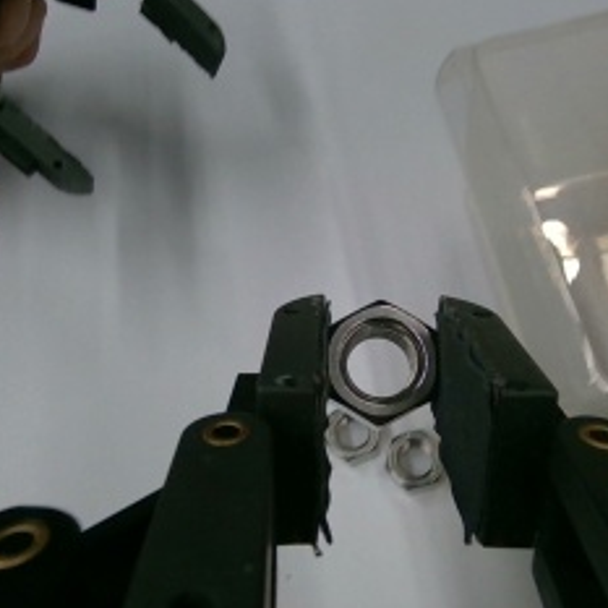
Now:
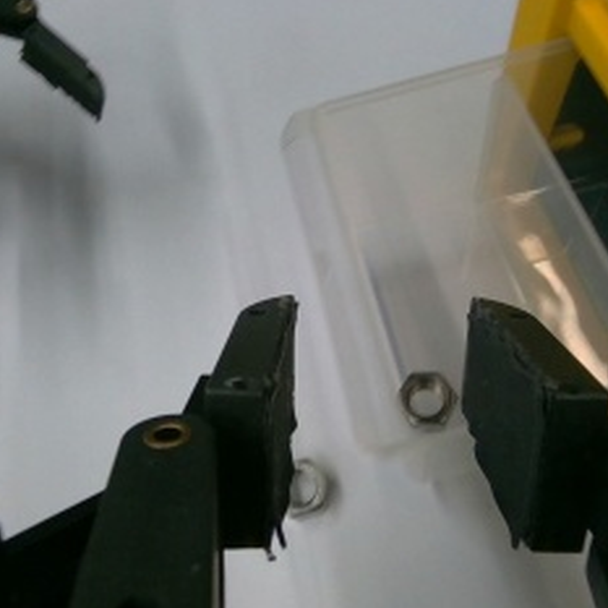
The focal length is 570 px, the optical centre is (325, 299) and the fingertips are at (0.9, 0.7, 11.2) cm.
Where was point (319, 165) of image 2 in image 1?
[476, 114]
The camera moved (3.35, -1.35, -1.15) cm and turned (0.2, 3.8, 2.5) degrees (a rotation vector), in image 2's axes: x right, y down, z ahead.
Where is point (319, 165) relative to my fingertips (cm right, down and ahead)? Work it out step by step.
In image 1: (476, 114)
Lens distortion: small
Corrected for the turn = (476, 114) rotated by (-0.2, -3.8, -2.5) degrees = (428, 113)
Parallax in x = 428 - 319 = 109 px
Pixels from centre = 428 - 325 = 103 px
Depth = (focal length × move right - pixels from centre × move ahead) / parallax = (570 × 3.35 - 103 × (-1.15)) / 109 = (1909.5 - (-118.45)) / 109 = 2027.95 / 109 = 18.6 cm
Right of the camera = (x - centre x) × depth / focal length = (319 - 325) × 18.6 / 570 = -0.2 cm
Down from the camera = (y - centre y) × depth / focal length = (165 - 299) × 18.6 / 570 = -4.4 cm
From the fingertips = (right, down, depth) - fingertips = (-0.2, -4.4, 18.6) - (0.9, 0.7, 11.2) = (-1.1, -5.1, 7.4) cm
Between the fingers? no
